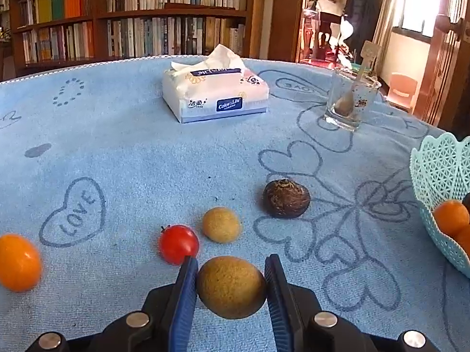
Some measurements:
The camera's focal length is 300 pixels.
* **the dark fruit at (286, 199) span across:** 3.9 centimetres
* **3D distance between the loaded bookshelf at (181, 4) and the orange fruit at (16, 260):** 134.5 centimetres
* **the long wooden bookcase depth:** 124.1 centimetres
